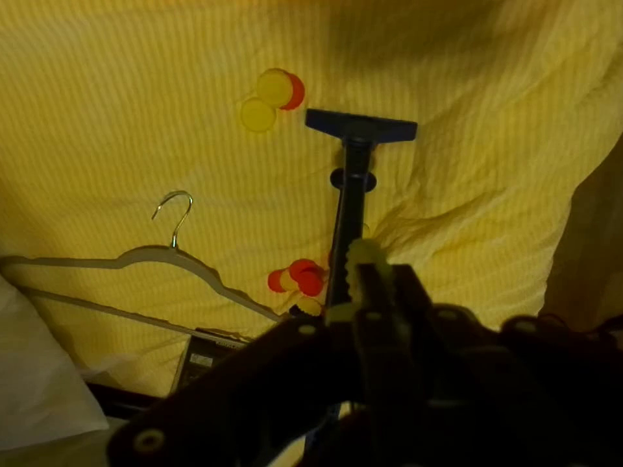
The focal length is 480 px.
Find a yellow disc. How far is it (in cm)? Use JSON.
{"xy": [256, 112], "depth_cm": 42.3}
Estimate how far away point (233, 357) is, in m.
0.110
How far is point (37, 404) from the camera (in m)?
0.576
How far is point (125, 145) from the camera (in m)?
0.450
